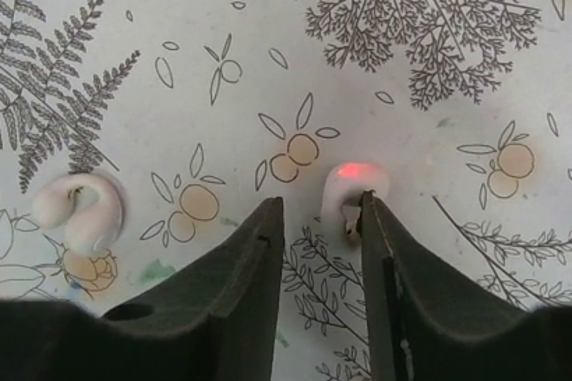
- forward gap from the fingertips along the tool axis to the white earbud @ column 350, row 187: 12 millimeters.
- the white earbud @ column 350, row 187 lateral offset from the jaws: Right by 8 millimeters.
